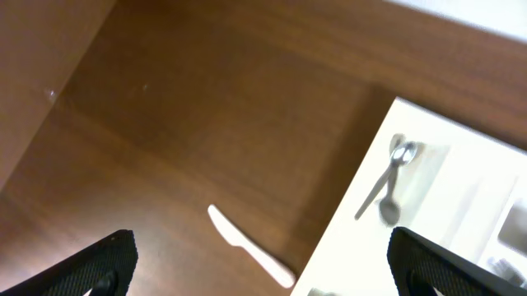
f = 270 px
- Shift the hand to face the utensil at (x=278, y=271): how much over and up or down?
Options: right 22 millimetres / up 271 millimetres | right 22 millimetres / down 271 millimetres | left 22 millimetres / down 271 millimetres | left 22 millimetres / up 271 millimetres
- right 22 millimetres / down 271 millimetres
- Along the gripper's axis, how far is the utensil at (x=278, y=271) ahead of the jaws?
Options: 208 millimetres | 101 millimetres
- 208 millimetres
